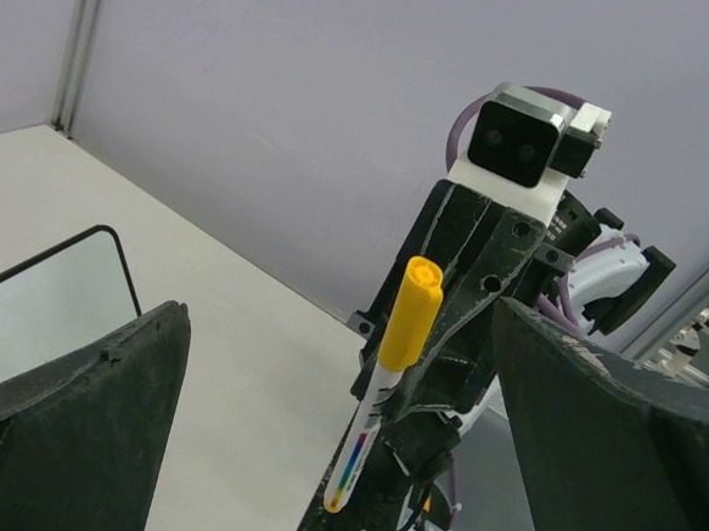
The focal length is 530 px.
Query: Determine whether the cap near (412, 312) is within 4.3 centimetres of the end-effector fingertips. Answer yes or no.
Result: Yes
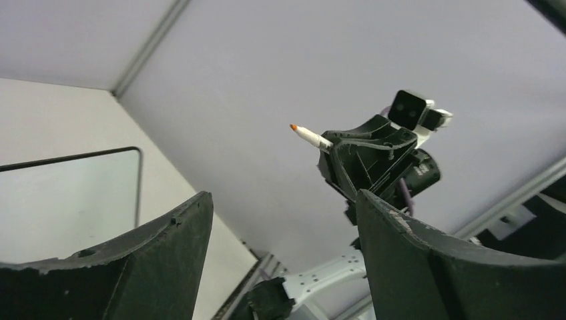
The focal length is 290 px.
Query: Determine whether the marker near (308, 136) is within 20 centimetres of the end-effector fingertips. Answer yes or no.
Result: Yes
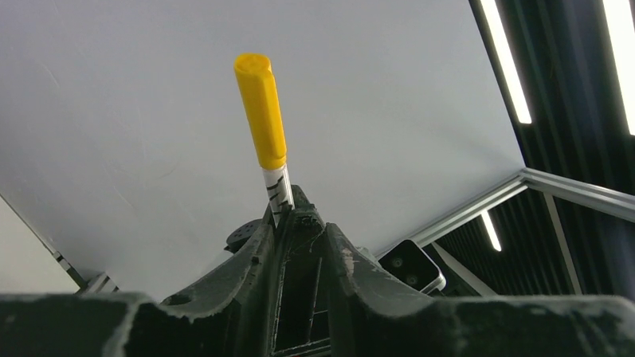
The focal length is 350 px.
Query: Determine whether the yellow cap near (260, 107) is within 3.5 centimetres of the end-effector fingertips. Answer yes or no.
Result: No
